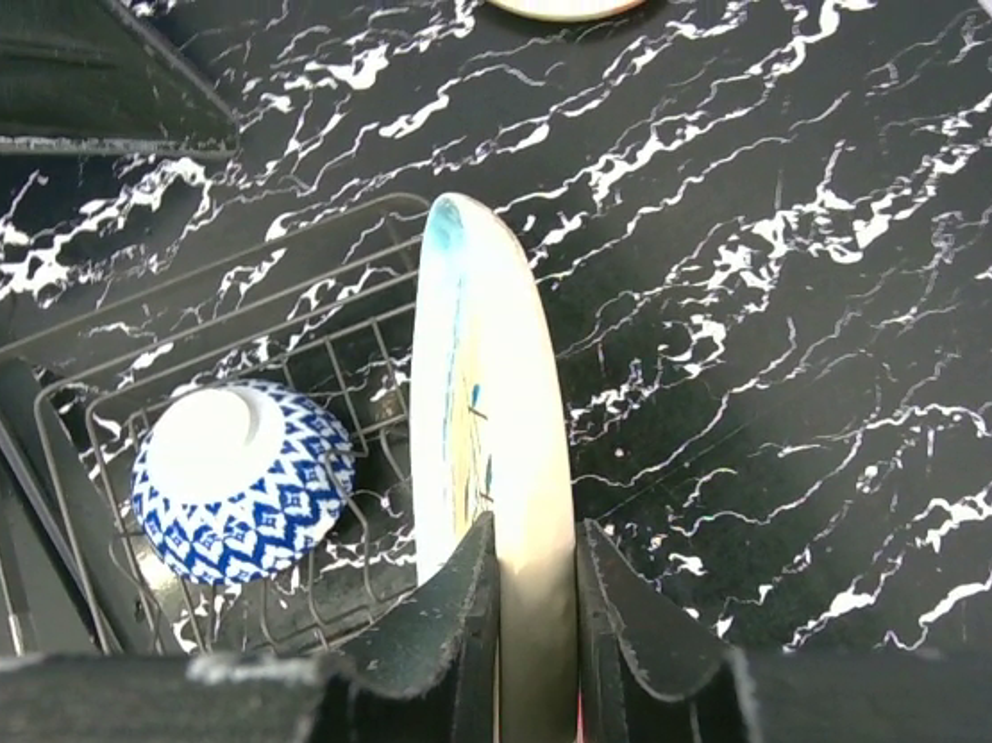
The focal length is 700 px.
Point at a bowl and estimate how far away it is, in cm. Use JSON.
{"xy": [245, 465], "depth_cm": 33.6}
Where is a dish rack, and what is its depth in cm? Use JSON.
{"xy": [310, 311], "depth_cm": 45.3}
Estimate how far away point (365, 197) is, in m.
0.470
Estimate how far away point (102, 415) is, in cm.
44.1
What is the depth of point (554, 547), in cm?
11.7
